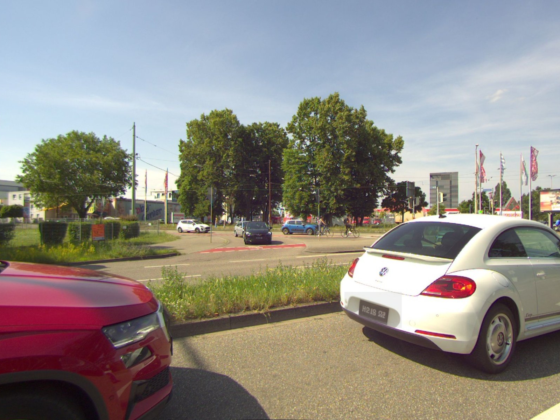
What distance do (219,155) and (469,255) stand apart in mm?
66565

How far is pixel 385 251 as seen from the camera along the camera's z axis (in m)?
3.85

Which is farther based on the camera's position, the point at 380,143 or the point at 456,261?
the point at 380,143

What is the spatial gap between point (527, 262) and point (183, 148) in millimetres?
76169

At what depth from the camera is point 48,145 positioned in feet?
251

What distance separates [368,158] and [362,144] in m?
2.47

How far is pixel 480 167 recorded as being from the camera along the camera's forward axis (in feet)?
176

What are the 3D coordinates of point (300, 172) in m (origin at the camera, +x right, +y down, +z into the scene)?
(3.51, -6.33, 60.62)

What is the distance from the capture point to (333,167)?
188 ft

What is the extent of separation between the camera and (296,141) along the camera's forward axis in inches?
2480

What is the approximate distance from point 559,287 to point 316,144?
56.8 m

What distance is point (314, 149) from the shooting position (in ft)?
192

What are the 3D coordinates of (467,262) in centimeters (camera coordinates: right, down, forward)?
(186, 50, 343)

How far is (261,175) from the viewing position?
76.5 meters

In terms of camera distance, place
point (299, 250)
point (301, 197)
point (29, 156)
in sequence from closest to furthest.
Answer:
1. point (299, 250)
2. point (301, 197)
3. point (29, 156)

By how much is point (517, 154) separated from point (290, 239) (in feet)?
168

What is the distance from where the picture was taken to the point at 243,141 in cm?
6792

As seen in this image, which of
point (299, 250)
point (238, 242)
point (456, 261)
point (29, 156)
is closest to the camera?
point (456, 261)

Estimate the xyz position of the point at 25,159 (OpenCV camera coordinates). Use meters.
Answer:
(-51.78, -9.94, 69.77)

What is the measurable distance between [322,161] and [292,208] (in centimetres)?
939

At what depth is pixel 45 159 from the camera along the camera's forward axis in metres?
73.4

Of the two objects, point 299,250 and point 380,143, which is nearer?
point 299,250

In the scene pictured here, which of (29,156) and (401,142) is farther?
(29,156)
